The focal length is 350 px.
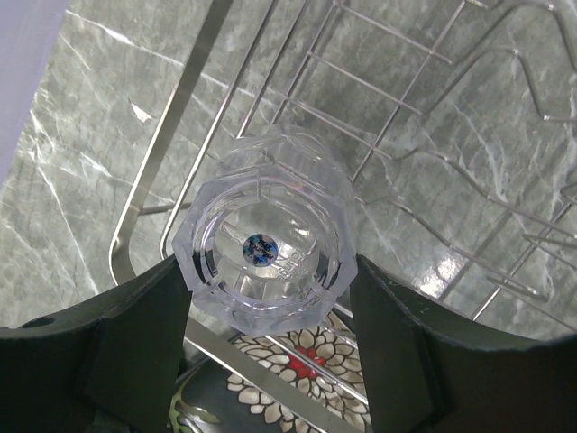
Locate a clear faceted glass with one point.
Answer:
(266,244)

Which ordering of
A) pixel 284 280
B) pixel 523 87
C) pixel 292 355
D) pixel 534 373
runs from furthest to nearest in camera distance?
pixel 292 355 > pixel 523 87 > pixel 284 280 > pixel 534 373

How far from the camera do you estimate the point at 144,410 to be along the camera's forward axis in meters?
0.10

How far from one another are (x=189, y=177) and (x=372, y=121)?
0.14m

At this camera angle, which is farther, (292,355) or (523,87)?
(292,355)

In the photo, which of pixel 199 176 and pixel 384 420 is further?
pixel 199 176

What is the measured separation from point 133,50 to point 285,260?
0.21 metres

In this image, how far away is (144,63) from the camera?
25.9 cm

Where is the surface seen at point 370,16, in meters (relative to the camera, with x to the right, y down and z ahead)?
(0.053, -0.127, 0.221)

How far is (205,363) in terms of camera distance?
0.27 metres

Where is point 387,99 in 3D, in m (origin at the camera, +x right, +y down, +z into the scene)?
(0.065, -0.077, 0.229)

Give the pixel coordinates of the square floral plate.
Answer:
(297, 379)

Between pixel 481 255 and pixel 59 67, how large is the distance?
0.34 m

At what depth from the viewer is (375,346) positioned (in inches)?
4.05

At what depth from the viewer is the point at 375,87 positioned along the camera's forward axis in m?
0.23

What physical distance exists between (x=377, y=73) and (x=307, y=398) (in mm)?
194

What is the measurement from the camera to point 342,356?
0.26m

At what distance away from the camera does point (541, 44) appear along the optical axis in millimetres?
204

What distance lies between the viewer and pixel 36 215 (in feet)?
1.01
